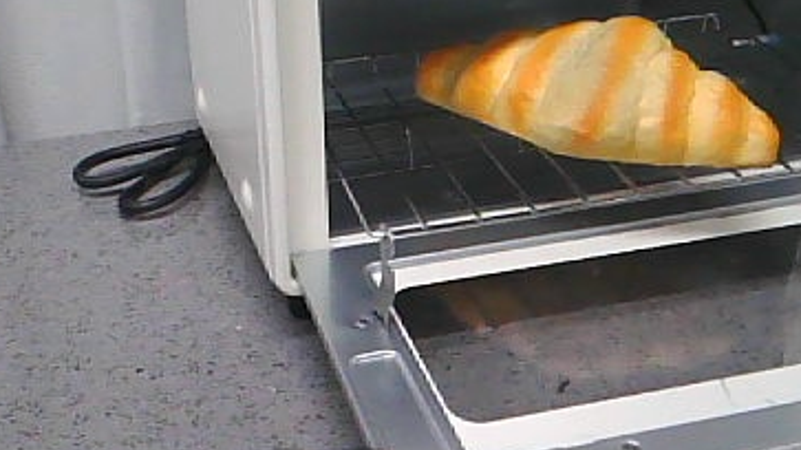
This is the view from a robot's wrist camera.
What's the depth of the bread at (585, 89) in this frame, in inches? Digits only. 17.3
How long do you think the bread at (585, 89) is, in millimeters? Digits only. 140
